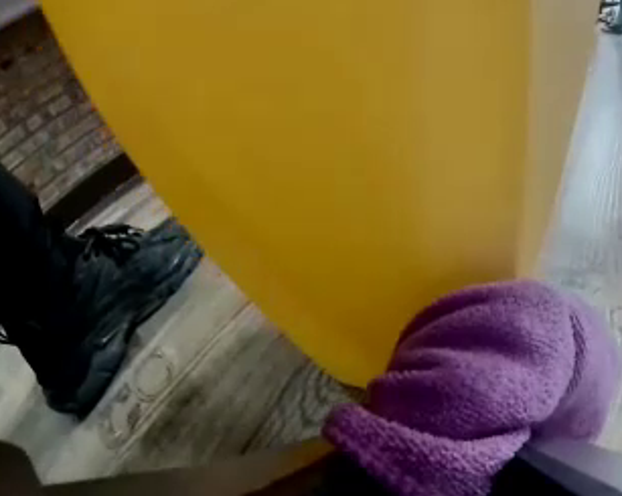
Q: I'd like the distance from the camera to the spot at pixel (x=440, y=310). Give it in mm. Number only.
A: 93
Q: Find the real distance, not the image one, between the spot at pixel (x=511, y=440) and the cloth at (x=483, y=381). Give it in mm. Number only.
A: 17
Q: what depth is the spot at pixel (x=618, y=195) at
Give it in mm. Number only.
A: 221
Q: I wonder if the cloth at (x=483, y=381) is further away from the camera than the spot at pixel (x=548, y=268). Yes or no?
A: no
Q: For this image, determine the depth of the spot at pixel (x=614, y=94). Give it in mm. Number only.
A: 461
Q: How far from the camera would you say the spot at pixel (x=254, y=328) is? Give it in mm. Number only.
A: 290
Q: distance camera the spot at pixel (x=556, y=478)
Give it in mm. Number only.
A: 41
